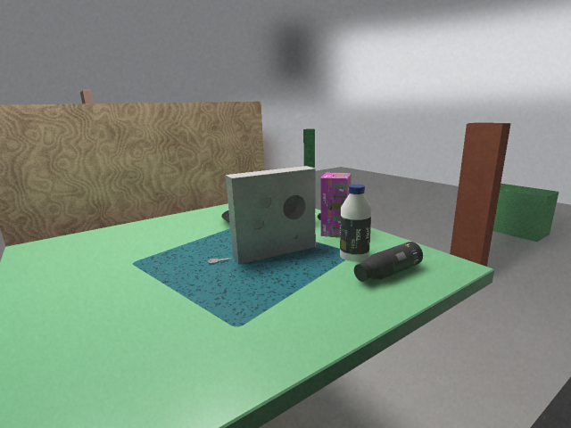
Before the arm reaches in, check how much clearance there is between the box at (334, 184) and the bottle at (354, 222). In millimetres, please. 65
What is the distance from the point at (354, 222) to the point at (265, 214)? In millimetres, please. 172
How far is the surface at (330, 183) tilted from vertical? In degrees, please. 0
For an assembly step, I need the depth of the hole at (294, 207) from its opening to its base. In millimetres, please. 35
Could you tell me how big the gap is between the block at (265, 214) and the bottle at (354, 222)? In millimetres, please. 60
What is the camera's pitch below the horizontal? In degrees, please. 17
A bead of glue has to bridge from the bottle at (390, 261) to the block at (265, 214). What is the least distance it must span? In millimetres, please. 150
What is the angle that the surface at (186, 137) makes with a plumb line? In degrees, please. 0
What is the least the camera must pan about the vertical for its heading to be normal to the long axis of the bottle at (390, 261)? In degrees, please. 33
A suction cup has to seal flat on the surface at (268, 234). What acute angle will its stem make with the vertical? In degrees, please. 90
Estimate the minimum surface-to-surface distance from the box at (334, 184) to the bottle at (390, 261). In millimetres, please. 149
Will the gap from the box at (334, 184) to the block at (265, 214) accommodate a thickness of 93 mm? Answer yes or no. No.
